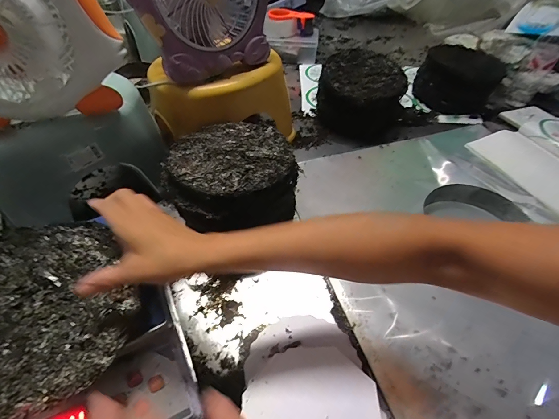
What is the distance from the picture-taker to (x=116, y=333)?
12.29 inches

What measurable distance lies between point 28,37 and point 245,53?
1.073 feet

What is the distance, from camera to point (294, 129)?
0.796 metres

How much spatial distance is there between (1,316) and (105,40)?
1.177 ft

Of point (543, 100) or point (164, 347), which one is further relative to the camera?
point (543, 100)

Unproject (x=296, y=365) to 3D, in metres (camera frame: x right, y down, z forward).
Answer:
(0.021, 0.188, 0.367)

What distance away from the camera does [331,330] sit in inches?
16.25

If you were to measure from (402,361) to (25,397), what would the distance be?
42.4 centimetres

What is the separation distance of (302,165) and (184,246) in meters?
0.450

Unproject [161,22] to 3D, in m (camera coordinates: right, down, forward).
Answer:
(-0.186, -0.295, 0.482)

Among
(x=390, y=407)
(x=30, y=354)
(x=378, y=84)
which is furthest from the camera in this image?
(x=378, y=84)

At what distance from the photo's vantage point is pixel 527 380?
410 millimetres

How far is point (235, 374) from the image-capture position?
414 millimetres

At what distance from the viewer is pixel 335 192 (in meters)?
0.652

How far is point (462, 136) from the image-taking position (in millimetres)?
796

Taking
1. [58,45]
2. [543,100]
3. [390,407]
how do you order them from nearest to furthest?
[390,407], [58,45], [543,100]

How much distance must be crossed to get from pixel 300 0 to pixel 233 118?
124.7 centimetres

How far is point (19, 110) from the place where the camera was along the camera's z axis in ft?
1.489

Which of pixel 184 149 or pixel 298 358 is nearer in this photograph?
pixel 298 358

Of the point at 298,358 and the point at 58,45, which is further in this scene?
the point at 58,45

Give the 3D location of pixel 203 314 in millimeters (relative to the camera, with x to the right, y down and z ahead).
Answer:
(-116, 160, 467)

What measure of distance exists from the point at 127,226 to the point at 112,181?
438 mm

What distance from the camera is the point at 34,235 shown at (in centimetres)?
35.9
